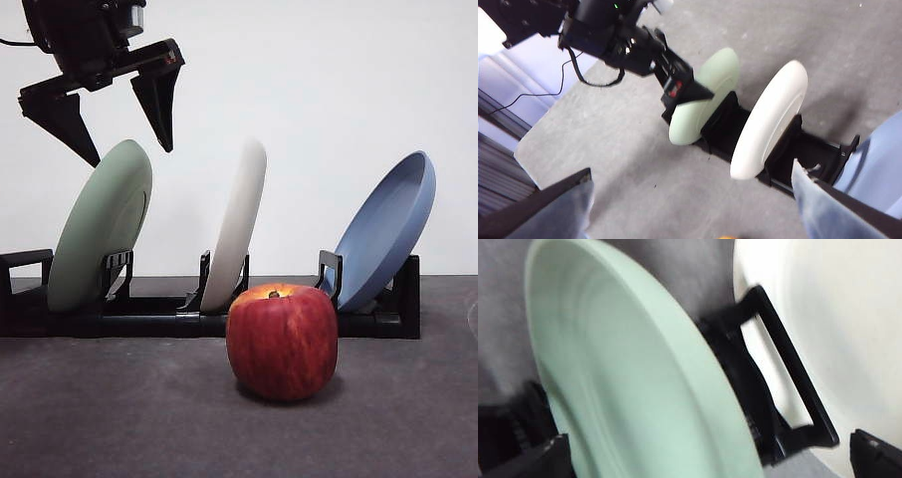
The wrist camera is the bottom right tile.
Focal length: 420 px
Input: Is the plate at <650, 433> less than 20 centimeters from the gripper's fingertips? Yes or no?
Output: Yes.
